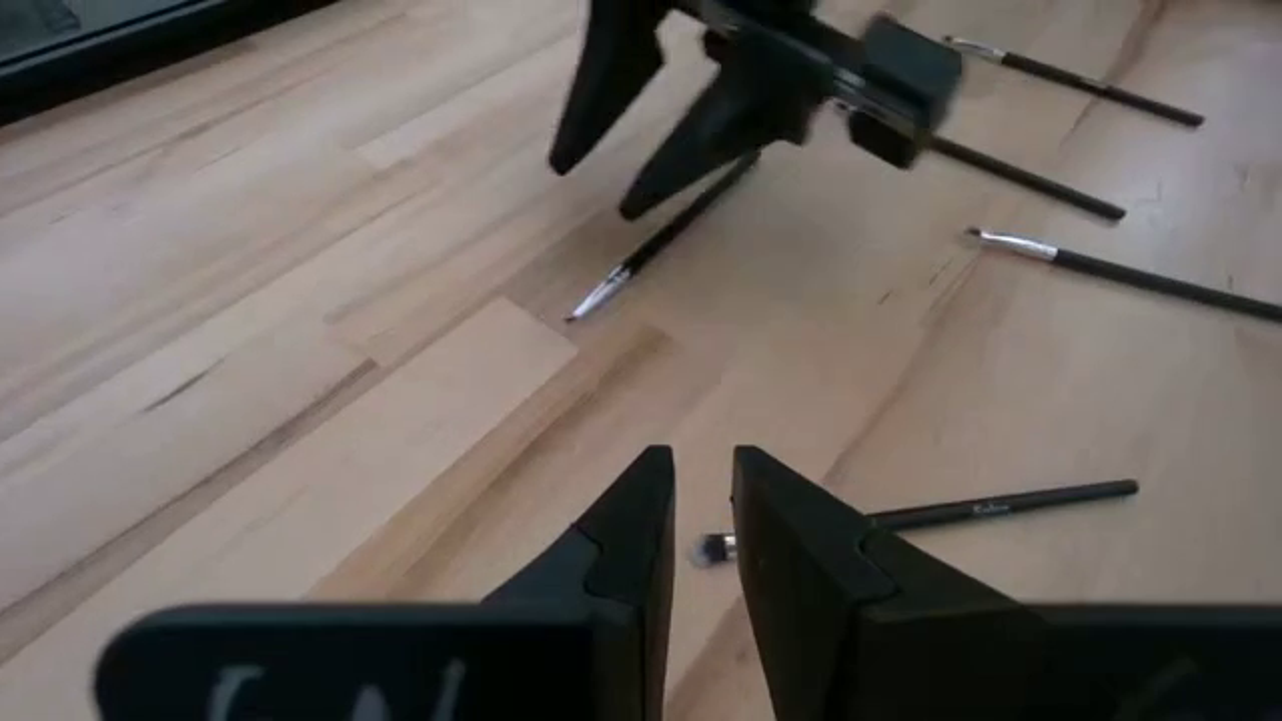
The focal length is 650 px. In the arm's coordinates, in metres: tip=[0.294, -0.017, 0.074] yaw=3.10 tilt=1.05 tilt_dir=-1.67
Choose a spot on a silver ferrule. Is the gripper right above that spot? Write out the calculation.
Silver ferrule: pixel (1012, 243)
Spot straight below the gripper: (657, 637)
Offset right in the image ≈ 0.152 m
Offset up in the image ≈ 0.159 m
Image right, in the arm's axes = (cos(yaw), sin(yaw)) = (cos(3.10), sin(3.10)) = (-0.999, 0.042)
Image up, in the arm's axes = (-sin(yaw), cos(yaw)) = (-0.042, -0.999)
Move = offset right * image right + offset up * image up = 0.152 * (-0.999, 0.042) + 0.159 * (-0.042, -0.999) = (-0.159, -0.152) m
Goal = tip + move = (0.294, -0.017) + (-0.159, -0.152) = (0.135, -0.169) m
Distance to move = sqrt((-0.159)^2 + (-0.152)^2) = 0.220 m
Lined up (within 0.02 m)? 0.220 >= 0.02, so no
